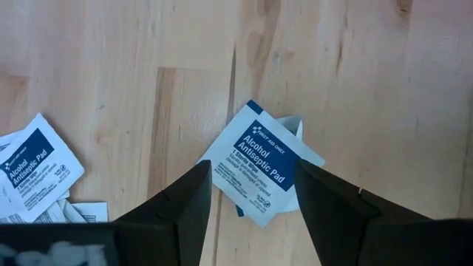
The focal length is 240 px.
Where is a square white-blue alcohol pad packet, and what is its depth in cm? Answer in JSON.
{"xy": [260, 165], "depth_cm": 12.9}
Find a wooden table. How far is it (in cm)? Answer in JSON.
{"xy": [332, 66], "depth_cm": 12.6}
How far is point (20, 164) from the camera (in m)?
0.151
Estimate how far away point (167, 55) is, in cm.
13.9
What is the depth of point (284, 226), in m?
0.133
